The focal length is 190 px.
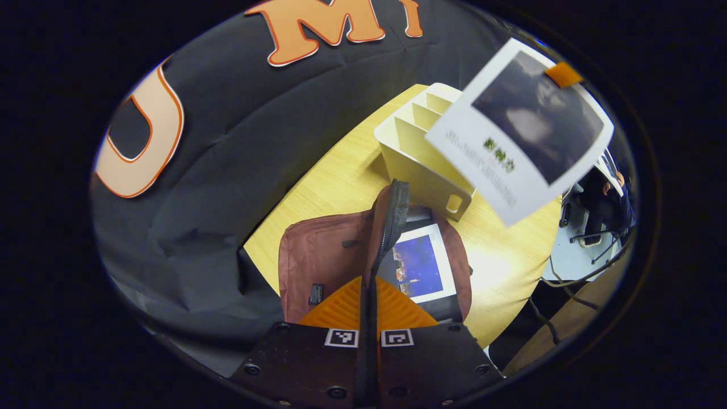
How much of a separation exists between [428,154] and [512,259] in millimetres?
369

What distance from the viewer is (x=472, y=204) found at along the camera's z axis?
412mm

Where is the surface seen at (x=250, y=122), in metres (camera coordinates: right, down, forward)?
(-0.246, -0.214, 0.303)

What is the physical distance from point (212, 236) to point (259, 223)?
0.640 ft

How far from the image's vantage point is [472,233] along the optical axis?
37.9cm

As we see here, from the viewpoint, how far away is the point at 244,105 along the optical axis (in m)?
0.260

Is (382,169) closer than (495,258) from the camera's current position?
No

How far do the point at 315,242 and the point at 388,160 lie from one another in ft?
0.860

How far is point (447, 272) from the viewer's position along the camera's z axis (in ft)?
0.975

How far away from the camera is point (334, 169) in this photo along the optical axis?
22.79 inches

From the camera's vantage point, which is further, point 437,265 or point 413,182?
point 413,182

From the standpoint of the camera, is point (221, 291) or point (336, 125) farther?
point (336, 125)

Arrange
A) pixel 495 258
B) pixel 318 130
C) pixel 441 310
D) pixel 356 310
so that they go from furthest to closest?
1. pixel 318 130
2. pixel 495 258
3. pixel 441 310
4. pixel 356 310

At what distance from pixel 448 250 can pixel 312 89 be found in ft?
1.722

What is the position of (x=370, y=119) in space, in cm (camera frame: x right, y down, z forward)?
(3.2, -40.8, 65.0)

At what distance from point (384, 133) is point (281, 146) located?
0.883 ft

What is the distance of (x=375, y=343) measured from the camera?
6.2cm

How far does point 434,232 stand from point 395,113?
1.016ft

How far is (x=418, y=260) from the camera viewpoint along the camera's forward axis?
31.8 centimetres

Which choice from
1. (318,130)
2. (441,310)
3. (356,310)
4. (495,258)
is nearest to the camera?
(356,310)

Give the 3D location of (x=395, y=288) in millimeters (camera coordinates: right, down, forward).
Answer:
(24, 67, 122)

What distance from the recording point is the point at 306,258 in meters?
0.361

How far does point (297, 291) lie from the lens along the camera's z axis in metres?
0.331
